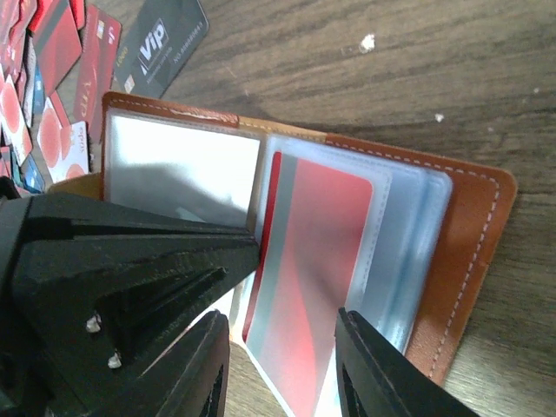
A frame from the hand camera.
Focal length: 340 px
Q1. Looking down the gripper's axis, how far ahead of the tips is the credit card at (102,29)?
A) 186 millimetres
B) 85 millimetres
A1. A

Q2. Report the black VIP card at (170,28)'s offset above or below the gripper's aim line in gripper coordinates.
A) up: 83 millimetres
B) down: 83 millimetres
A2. A

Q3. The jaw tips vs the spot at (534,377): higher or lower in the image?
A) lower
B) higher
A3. B

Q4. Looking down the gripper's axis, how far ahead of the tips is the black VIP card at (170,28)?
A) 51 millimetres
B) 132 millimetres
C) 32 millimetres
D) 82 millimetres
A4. B

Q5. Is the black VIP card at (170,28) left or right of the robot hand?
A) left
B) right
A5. A

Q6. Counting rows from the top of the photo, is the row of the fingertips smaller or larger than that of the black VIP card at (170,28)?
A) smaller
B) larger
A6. B

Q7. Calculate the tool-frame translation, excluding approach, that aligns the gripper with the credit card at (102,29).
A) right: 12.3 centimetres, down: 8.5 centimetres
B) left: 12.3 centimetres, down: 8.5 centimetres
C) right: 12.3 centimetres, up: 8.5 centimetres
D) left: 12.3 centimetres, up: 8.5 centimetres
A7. D

